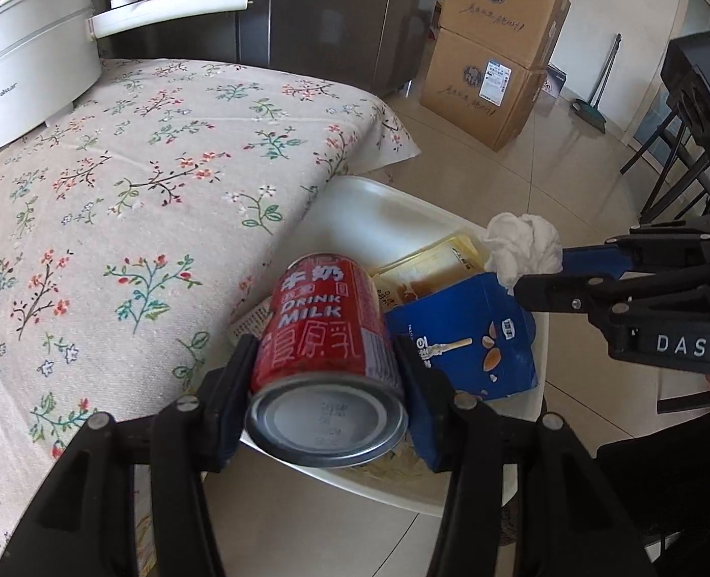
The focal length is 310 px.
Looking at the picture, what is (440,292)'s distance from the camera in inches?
9.32

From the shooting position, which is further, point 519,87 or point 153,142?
point 519,87

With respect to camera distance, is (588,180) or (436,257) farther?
(588,180)

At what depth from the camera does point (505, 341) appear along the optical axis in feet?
0.636

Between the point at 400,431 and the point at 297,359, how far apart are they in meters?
0.041

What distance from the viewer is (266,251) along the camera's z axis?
15.3 centimetres

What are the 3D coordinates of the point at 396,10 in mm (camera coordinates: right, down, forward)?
(132, -709, 567)

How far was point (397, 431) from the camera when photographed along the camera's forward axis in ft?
0.301

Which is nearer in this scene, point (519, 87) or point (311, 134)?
point (311, 134)

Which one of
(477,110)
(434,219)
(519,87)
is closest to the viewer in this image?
(434,219)

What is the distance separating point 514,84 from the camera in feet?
2.218

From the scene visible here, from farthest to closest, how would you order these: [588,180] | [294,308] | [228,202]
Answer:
1. [588,180]
2. [228,202]
3. [294,308]

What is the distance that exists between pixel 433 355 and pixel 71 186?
0.308 metres

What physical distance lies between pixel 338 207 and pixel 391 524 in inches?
16.32

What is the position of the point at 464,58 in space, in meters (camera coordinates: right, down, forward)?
(0.355, -0.681, 0.719)

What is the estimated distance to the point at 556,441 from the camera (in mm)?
62

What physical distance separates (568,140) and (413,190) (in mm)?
1220

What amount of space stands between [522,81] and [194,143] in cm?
90.3

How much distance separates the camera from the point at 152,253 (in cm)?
13.5

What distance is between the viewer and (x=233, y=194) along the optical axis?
6.48 inches

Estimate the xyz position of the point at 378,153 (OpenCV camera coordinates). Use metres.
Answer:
(0.025, -0.134, 0.292)

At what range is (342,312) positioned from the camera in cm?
10.2

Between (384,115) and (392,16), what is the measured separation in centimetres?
59.3
